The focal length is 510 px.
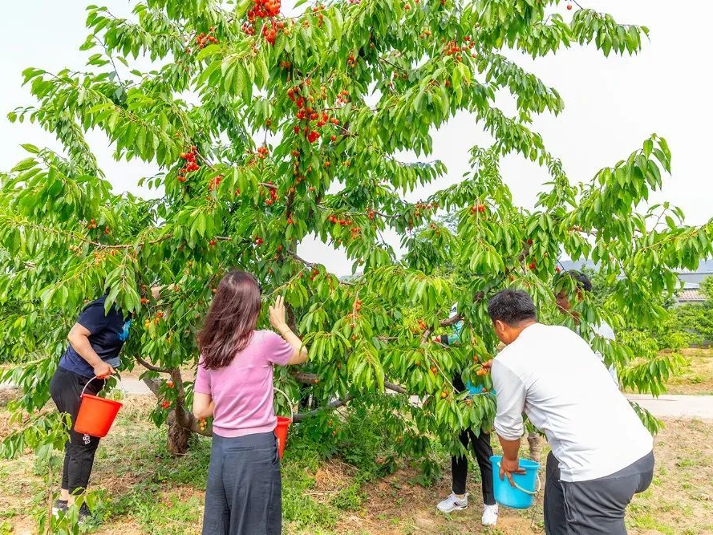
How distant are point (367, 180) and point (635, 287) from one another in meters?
2.14

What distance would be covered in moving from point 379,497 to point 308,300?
6.85 ft

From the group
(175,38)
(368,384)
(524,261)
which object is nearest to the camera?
(368,384)

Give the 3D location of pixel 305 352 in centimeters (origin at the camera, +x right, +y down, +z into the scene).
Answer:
(-24, 39, 233)

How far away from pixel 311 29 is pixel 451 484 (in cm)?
394

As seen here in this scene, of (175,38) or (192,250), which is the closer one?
(192,250)

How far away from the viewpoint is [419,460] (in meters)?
4.75

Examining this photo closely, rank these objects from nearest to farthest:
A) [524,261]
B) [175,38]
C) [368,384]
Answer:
[368,384]
[524,261]
[175,38]

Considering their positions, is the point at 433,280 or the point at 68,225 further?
the point at 68,225

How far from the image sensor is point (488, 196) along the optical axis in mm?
3378

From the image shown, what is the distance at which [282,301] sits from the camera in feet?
9.04

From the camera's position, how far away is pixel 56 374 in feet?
10.3

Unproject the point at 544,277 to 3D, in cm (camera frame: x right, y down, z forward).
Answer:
(122, 7, 332)

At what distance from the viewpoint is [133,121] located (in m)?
2.65

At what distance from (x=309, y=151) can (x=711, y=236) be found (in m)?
2.21

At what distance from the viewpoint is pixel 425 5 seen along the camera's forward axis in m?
3.26

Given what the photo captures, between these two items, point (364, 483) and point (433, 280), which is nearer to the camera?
point (433, 280)

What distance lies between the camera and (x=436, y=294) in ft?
8.76

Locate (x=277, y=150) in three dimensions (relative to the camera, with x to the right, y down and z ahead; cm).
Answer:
(-48, -72, 312)

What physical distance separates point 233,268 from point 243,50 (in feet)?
5.35

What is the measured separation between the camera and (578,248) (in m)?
3.07

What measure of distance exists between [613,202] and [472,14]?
4.01 ft

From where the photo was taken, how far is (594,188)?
294 centimetres
